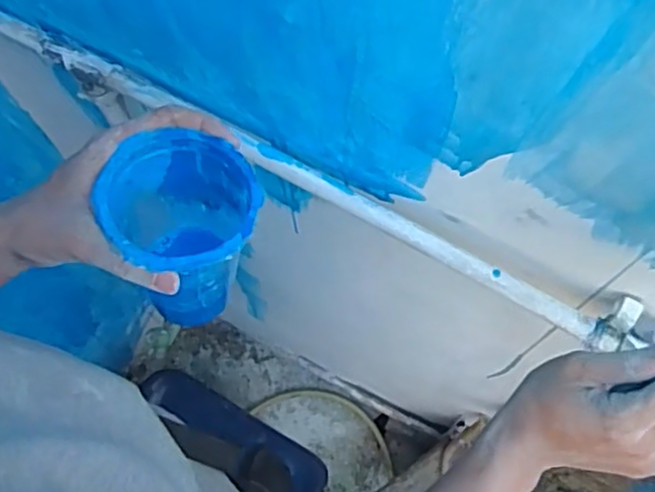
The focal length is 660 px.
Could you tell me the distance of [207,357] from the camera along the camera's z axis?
1962mm

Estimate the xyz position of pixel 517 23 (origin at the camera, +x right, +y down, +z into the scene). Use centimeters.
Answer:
(10.6, -12.3, 35.7)

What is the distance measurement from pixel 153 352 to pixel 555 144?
3.195 feet

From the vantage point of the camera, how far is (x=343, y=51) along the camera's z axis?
46.7cm

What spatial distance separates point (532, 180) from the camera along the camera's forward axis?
488 mm

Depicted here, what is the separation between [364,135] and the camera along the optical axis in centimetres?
55.3

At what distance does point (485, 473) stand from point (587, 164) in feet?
0.707

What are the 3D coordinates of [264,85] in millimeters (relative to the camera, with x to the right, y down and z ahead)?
(-56, -143, 582)

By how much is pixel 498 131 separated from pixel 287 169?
0.778 feet

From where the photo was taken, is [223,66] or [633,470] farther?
[223,66]

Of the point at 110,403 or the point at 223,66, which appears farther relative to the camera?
the point at 223,66

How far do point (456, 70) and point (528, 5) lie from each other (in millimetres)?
81

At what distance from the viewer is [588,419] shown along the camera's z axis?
394 millimetres

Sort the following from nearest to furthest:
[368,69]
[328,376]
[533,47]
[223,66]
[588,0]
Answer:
1. [588,0]
2. [533,47]
3. [368,69]
4. [223,66]
5. [328,376]

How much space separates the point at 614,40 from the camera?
335 millimetres

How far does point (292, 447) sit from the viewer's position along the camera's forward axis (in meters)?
1.440

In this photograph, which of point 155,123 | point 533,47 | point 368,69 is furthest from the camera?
point 368,69

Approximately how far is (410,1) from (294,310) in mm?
1060

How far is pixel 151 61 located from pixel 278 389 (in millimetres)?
1408

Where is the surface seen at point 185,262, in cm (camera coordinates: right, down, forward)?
(-7.9, 0.9, 36.9)

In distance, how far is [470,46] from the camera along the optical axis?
0.393 metres

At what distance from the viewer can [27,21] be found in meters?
0.696
